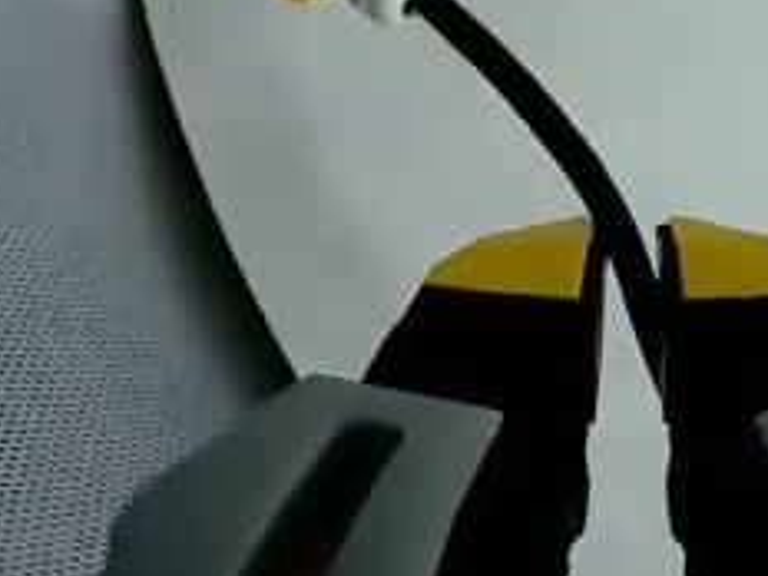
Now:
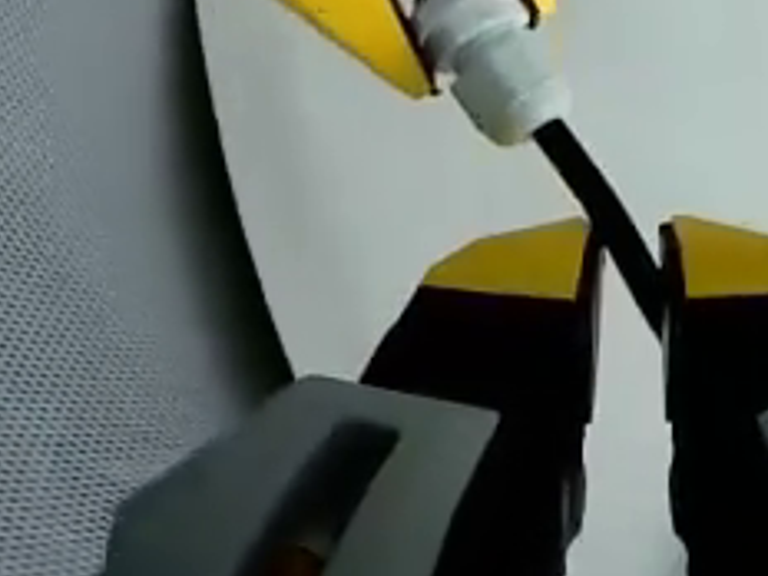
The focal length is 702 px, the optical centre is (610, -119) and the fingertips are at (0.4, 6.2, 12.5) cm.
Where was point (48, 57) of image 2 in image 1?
[15, 106]
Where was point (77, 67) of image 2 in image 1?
[46, 111]
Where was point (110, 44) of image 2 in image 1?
[75, 80]
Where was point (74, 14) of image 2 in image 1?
[36, 58]
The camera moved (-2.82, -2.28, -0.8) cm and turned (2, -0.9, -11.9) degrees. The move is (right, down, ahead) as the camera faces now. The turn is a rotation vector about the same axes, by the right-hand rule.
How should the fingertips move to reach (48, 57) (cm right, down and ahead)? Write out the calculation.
Same point in image 1: (15, 106)
Lens distortion: too large to triangulate
Depth by eye ~ 20.4 cm
Right of the camera ~ -22.2 cm
Down from the camera ~ 7.0 cm
From the fingertips = (right, down, depth) - fingertips = (-22.2, 7.0, 20.4) - (0.4, 6.2, 12.5) = (-22.6, 0.8, 7.9) cm
Between the fingers? no
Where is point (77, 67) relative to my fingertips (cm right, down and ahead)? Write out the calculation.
Same point in image 1: (46, 111)
Lens distortion: too large to triangulate
Depth by eye ~ 21.9 cm
Right of the camera ~ -21.9 cm
Down from the camera ~ 7.6 cm
From the fingertips = (right, down, depth) - fingertips = (-21.9, 7.6, 21.9) - (0.4, 6.2, 12.5) = (-22.3, 1.4, 9.4) cm
Between the fingers? no
